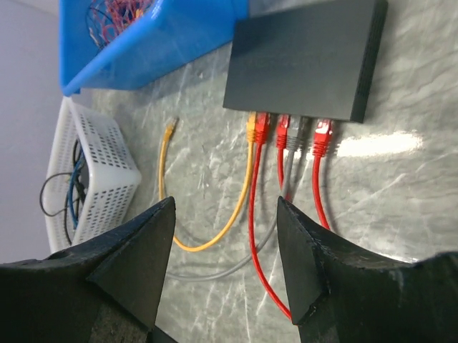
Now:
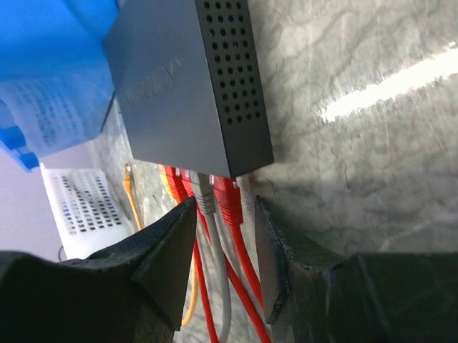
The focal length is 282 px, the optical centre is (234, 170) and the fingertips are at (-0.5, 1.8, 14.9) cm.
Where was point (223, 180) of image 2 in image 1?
[328, 126]
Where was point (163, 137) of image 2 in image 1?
[287, 93]
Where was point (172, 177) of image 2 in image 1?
[262, 124]
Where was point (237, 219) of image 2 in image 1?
[324, 153]
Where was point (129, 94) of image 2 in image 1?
[253, 62]
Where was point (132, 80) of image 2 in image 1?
[263, 54]
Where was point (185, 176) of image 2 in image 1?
[284, 123]
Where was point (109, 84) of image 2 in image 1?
[199, 51]
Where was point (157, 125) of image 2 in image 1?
[283, 85]
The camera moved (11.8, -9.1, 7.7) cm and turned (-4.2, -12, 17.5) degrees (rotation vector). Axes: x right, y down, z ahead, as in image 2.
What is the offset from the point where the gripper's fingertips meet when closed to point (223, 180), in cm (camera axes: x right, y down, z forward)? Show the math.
Match in image 1: (328, 126)
Lens distortion: small
Corrected for the turn = (328, 126) rotated by (4.2, 12, -17.5) degrees = (377, 61)
Parallax in x = 377 - 223 = 154 px
Pixels from centre = 377 - 234 = 143 px
Depth = (focal length * move right - pixels from centre * move ahead) / parallax = (282 * 11.8 - 143 * 7.7) / 154 = (3327.6 - 1101.1) / 154 = 2226.5 / 154 = 14.5 cm
Right of the camera = (x - centre x) * depth / focal length = (223 - 234) * 14.5 / 282 = -0.6 cm
Down from the camera = (y - centre y) * depth / focal length = (180 - 170) * 14.5 / 282 = 0.5 cm
Offset = (right, down, depth) - fingertips = (-0.6, 0.5, 14.5) - (-0.5, 1.8, 14.9) = (-0.1, -1.3, -0.4) cm
Between the fingers? maybe
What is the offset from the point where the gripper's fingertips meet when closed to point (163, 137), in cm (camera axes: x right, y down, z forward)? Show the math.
Match in image 1: (287, 93)
Lens distortion: small
Corrected for the turn = (287, 93) rotated by (4.2, 12, -17.5) degrees = (321, 43)
Parallax in x = 321 - 163 = 158 px
Pixels from centre = 321 - 234 = 87 px
Depth = (focal length * move right - pixels from centre * move ahead) / parallax = (282 * 11.8 - 87 * 7.7) / 158 = (3327.6 - 669.9) / 158 = 2657.7 / 158 = 16.8 cm
Right of the camera = (x - centre x) * depth / focal length = (163 - 234) * 16.8 / 282 = -4.2 cm
Down from the camera = (y - centre y) * depth / focal length = (137 - 170) * 16.8 / 282 = -2.0 cm
Offset = (right, down, depth) - fingertips = (-4.2, -2.0, 16.8) - (-0.5, 1.8, 14.9) = (-3.7, -3.8, 1.9) cm
Between the fingers? no
